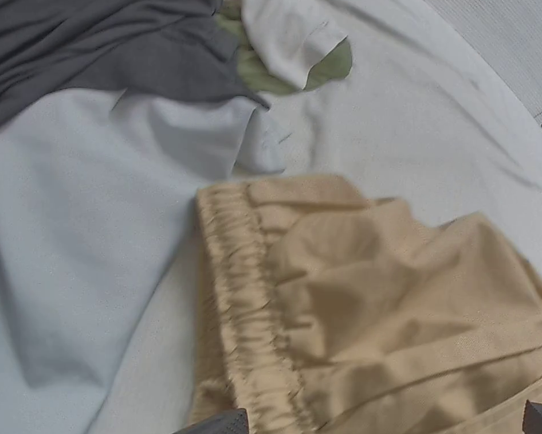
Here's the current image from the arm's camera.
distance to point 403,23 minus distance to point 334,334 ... 0.38 m
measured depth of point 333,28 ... 0.30 m
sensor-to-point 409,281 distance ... 0.13 m
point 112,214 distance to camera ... 0.15 m
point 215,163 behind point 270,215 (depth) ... 0.03 m
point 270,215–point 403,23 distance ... 0.58 m
